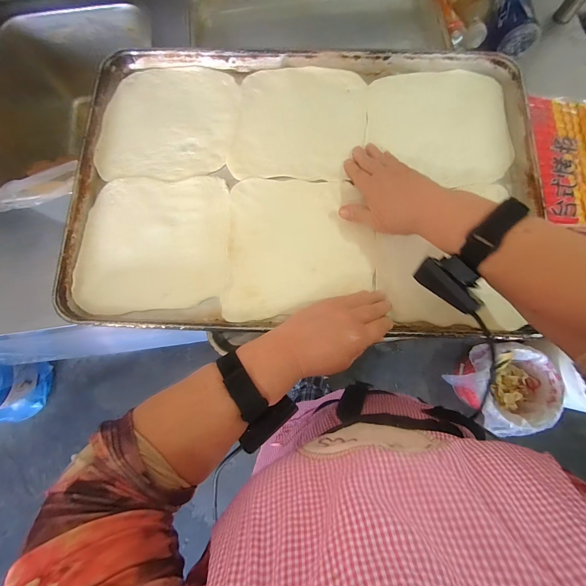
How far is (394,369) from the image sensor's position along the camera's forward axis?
4.180 ft

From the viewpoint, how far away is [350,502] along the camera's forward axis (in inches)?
7.41

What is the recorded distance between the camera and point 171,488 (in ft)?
0.787

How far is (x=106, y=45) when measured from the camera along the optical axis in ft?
1.796

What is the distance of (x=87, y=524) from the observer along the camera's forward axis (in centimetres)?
20.0

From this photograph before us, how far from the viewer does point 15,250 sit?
0.856 meters

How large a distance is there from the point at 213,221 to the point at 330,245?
160mm

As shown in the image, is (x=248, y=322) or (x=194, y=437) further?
(x=248, y=322)

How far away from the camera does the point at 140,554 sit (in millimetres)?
197

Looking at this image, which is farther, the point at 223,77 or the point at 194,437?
the point at 223,77

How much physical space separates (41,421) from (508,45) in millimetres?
2038

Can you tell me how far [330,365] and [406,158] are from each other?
306 mm

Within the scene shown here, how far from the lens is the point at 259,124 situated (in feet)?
1.408

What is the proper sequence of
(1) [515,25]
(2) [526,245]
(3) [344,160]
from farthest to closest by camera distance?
(1) [515,25]
(3) [344,160]
(2) [526,245]

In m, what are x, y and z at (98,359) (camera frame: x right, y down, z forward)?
(-0.892, 0.303, 1.362)

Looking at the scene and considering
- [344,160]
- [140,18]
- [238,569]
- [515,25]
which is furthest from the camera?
[515,25]

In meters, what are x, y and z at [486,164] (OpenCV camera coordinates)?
(0.268, -0.178, 0.412)

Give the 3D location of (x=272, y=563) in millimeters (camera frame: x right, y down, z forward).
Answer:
(-13, 166, 182)

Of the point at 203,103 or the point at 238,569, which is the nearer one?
the point at 238,569

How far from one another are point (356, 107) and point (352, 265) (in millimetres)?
243

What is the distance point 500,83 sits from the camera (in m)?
0.434

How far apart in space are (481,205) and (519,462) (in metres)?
0.216
